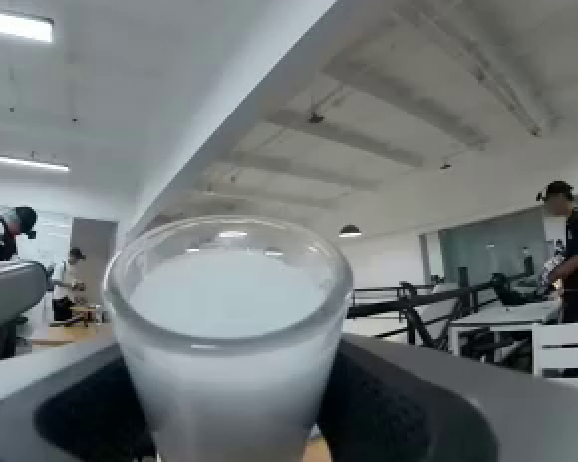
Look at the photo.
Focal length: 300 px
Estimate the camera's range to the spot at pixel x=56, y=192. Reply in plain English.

From the look of it, the spot at pixel x=56, y=192 is 4.84m from the camera.

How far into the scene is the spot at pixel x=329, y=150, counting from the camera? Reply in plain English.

The spot at pixel x=329, y=150 lies at roughly 6.00m from the camera.

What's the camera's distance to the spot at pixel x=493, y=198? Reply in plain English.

The spot at pixel x=493, y=198 has a depth from the camera of 5.81m.

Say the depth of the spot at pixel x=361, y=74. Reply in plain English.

The spot at pixel x=361, y=74 sits 3.66m from the camera.

